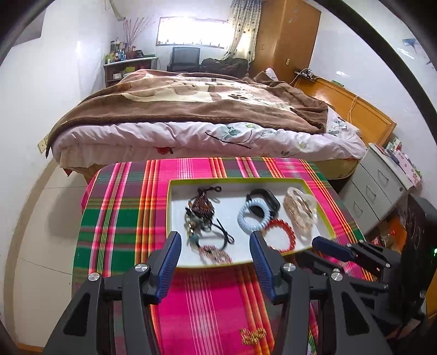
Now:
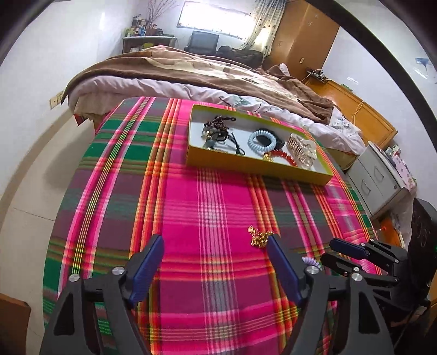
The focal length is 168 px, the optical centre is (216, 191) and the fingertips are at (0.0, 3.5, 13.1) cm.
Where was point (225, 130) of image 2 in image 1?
[210, 211]
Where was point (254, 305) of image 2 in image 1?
out of view
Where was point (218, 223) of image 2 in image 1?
[210, 335]
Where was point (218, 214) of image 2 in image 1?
[209, 324]
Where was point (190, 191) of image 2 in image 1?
[180, 303]
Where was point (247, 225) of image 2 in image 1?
[238, 329]
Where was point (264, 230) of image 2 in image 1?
[255, 329]
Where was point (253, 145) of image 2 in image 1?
[243, 224]
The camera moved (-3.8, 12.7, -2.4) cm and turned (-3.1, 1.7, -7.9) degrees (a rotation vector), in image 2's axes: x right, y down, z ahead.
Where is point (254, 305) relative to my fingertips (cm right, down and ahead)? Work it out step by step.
Match in image 1: out of view, so can't triangulate
Depth by eye ≈ 13.5 cm
Right of the camera ≈ 3.7 cm
Down from the camera ≈ 11.4 cm
Offset = (right, down, depth) − fingertips = (3.7, 11.4, 13.5) − (0.0, 3.5, 13.1) = (3.7, 7.9, 0.4) cm
Between the fingers? no
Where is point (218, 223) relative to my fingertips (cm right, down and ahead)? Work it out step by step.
Match in image 1: (210, 335)
Lens distortion: too large to triangulate
Depth by eye ≈ 18.7 cm
Right of the camera = (x − centre x) × depth / focal length = (218 − 216) × 18.7 / 168 = 0.2 cm
Down from the camera = (y − centre y) × depth / focal length = (223 − 191) × 18.7 / 168 = 3.6 cm
Offset = (right, down, depth) − fingertips = (0.2, 3.6, 18.7) − (0.0, 3.5, 13.1) = (0.2, 0.1, 5.6) cm
Between the fingers? no
